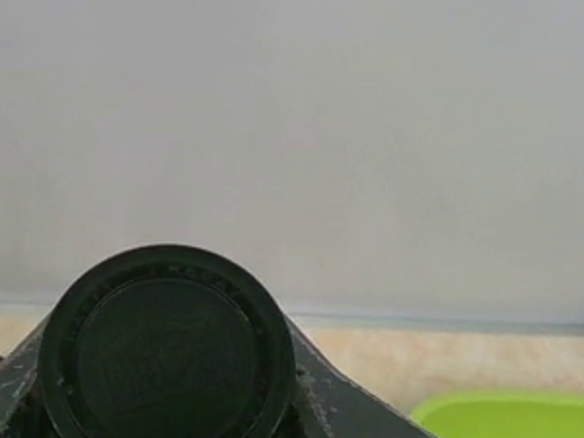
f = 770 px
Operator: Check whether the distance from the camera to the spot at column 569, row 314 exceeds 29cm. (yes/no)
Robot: Yes.
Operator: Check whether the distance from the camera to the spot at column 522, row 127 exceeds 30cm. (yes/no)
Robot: Yes.
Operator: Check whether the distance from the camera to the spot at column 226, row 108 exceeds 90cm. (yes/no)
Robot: No.
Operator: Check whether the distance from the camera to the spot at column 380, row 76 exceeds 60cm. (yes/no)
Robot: No.
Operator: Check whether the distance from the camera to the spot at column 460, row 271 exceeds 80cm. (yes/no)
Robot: No.
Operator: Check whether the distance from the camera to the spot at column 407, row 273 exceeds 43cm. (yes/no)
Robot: Yes.
